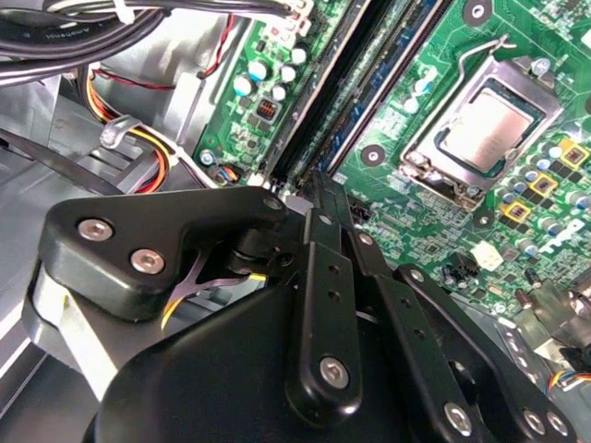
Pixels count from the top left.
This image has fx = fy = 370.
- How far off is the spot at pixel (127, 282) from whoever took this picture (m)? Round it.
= 0.07
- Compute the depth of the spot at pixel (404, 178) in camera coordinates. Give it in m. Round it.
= 0.19
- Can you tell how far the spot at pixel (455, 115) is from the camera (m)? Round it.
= 0.17
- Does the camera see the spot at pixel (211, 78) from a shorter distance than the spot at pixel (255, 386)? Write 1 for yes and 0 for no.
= 0
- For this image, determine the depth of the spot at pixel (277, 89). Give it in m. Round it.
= 0.16
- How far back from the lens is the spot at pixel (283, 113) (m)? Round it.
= 0.17
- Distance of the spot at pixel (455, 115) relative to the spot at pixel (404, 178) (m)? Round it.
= 0.04
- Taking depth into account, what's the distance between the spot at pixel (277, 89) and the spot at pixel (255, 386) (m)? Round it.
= 0.13
